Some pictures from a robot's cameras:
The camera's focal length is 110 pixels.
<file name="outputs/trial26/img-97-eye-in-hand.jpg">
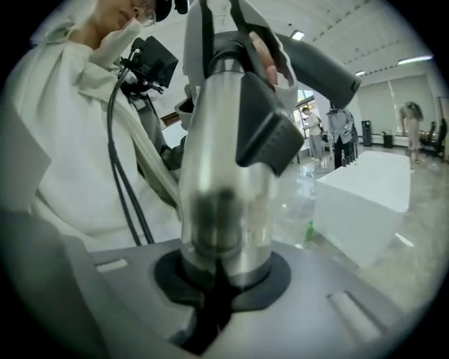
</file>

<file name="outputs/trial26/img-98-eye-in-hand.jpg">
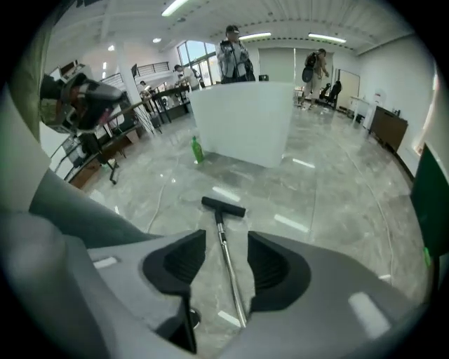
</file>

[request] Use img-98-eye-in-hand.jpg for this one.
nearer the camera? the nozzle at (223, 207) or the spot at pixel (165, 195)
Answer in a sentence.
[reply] The nearer one is the nozzle at (223, 207).
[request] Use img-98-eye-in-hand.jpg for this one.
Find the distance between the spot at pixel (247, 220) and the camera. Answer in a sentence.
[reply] The spot at pixel (247, 220) sits about 54.9 centimeters away.
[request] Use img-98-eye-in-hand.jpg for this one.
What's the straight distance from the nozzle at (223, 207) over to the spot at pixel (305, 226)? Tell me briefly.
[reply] Somewhere around 47.4 centimeters.
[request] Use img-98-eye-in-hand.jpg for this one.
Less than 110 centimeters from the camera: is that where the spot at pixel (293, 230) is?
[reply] yes
